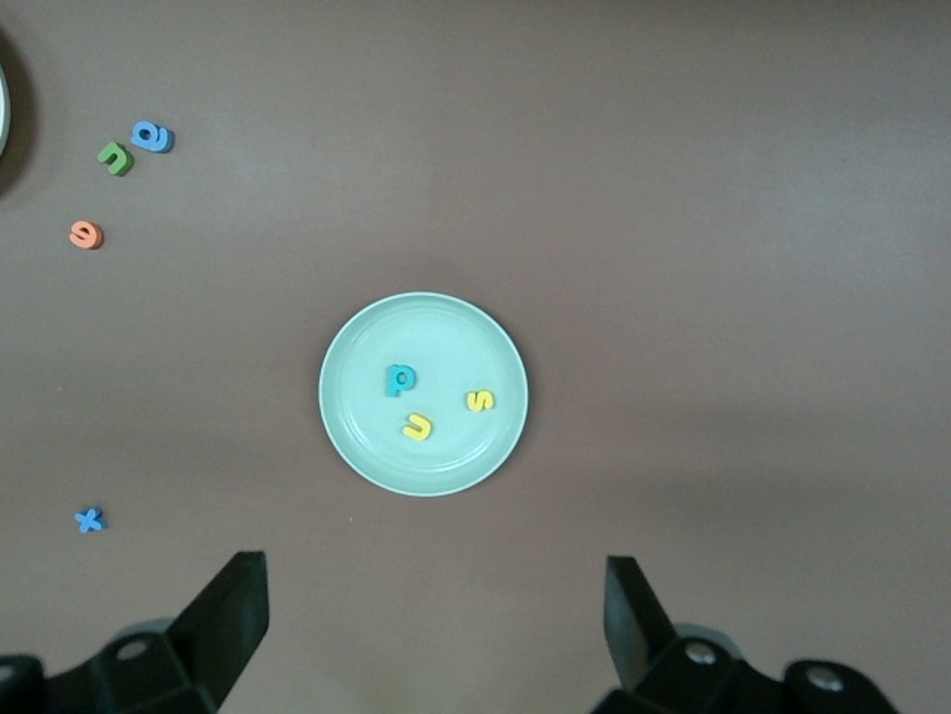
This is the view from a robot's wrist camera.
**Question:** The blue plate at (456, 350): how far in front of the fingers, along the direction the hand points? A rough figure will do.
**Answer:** 398 mm

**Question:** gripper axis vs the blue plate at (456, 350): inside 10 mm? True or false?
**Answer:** False

